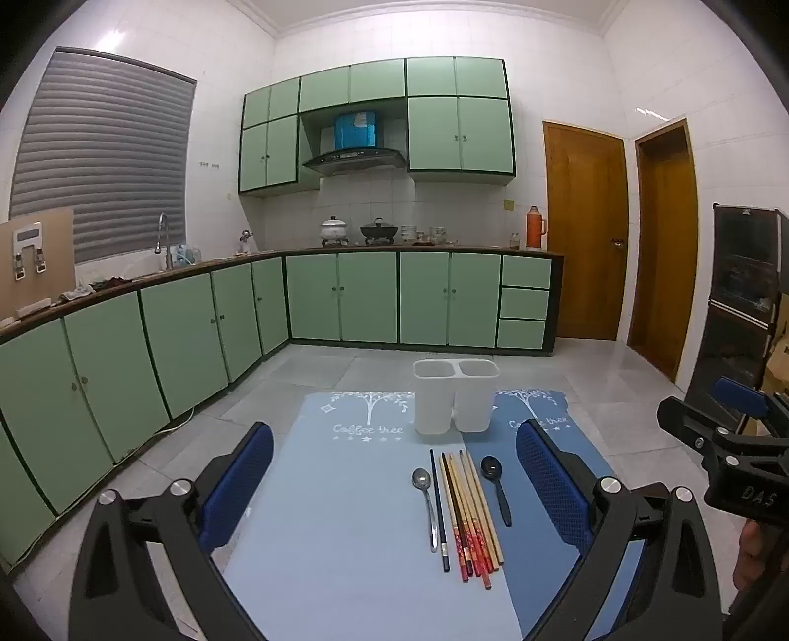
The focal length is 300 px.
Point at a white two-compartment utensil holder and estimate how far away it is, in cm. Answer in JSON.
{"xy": [461, 386], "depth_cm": 49.8}
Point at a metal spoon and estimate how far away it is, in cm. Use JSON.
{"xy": [420, 479], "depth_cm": 41.6}
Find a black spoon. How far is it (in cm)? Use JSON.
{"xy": [491, 468], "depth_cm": 42.3}
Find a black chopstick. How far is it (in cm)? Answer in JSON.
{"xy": [442, 533], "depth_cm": 32.1}
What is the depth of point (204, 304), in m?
1.424
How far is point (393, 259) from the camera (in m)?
2.105
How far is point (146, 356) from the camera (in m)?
1.061
